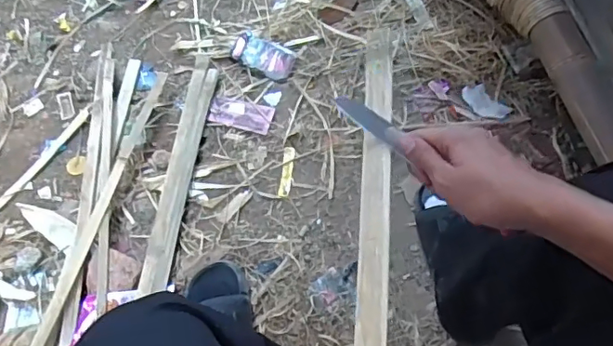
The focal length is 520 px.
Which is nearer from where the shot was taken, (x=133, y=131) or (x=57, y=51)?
(x=133, y=131)

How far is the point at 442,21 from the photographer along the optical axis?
1.006 metres

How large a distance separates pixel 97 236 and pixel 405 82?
1.958ft

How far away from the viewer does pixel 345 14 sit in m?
1.019

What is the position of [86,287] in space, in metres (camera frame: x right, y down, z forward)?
(-0.340, 0.178, 0.808)

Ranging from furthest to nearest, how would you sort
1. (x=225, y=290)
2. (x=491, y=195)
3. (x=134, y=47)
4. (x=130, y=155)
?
(x=134, y=47), (x=130, y=155), (x=225, y=290), (x=491, y=195)

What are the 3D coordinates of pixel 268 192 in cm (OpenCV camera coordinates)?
(-6.4, 3.4, 89.4)

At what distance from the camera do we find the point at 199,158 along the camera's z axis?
91.3 centimetres

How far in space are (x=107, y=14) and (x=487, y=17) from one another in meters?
0.734

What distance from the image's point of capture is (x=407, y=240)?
860 mm

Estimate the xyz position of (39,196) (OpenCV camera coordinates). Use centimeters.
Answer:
(-45.3, 4.0, 88.4)

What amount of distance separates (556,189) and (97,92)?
2.626 ft

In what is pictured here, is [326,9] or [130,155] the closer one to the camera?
[130,155]

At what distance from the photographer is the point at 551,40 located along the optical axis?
0.704m

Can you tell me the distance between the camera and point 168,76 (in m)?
0.972

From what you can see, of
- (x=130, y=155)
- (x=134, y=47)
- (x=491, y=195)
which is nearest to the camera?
(x=491, y=195)

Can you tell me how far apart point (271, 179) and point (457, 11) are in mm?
490

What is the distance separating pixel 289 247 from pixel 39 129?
19.63 inches

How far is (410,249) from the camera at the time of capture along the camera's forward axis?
857 mm

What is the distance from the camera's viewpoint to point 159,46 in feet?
3.264

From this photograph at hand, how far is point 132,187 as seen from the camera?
2.910ft

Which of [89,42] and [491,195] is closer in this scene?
[491,195]

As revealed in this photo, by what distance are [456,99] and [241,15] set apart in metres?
0.447
